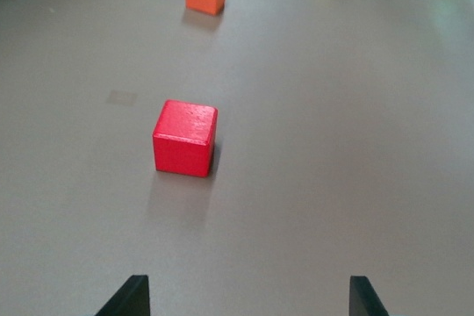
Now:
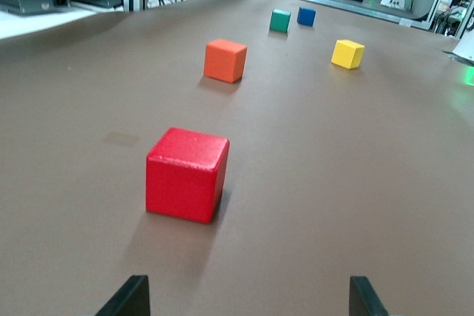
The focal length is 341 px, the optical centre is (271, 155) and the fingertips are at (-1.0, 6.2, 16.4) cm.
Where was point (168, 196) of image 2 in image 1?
[173, 161]
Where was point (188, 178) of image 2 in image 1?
[187, 149]
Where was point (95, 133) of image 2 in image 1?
[97, 94]
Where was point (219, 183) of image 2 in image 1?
[211, 147]
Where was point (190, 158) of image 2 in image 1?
[187, 133]
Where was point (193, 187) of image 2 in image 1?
[191, 155]
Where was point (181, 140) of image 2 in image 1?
[177, 114]
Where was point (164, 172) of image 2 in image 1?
[167, 146]
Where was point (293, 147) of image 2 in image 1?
[274, 91]
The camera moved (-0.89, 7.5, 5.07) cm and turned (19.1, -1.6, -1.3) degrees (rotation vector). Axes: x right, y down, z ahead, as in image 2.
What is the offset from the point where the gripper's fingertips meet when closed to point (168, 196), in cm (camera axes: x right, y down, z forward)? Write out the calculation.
In image 1: (173, 161)
Lens distortion: small
Without the rotation = (173, 161) rotated by (-19.1, 1.6, 1.3) degrees = (176, 277)
Disparity in y = 277 - 196 = 81 px
Pixels from centre = 277 - 155 = 122 px
Depth = (focal length * move down - pixels from centre * move ahead) / disparity = (341 * 7.5 - 122 * 5.07) / 81 = (2557.5 - 618.54) / 81 = 1938.96 / 81 = 23.9 cm
Right of the camera = (x - centre x) * depth / focal length = (168 - 271) * 23.9 / 341 = -7.2 cm
Down from the camera = (y - centre y) * depth / focal length = (196 - 155) * 23.9 / 341 = 2.9 cm
From the fingertips = (right, down, depth) - fingertips = (-7.2, 2.9, 23.9) - (-1.0, 6.2, 16.4) = (-6.2, -3.3, 7.5) cm
Between the fingers? no
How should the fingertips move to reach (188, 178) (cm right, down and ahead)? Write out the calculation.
In image 1: (187, 149)
Lens distortion: small
Without the rotation = (187, 149) rotated by (-19.1, 1.6, 1.3) degrees = (192, 264)
Disparity in y = 264 - 178 = 86 px
Pixels from centre = 264 - 155 = 109 px
Depth = (focal length * move down - pixels from centre * move ahead) / disparity = (341 * 7.5 - 109 * 5.07) / 86 = (2557.5 - 552.63) / 86 = 2004.87 / 86 = 23.3 cm
Right of the camera = (x - centre x) * depth / focal length = (188 - 271) * 23.3 / 341 = -5.7 cm
Down from the camera = (y - centre y) * depth / focal length = (178 - 155) * 23.3 / 341 = 1.6 cm
From the fingertips = (right, down, depth) - fingertips = (-5.7, 1.6, 23.3) - (-1.0, 6.2, 16.4) = (-4.7, -4.6, 6.9) cm
Between the fingers? no
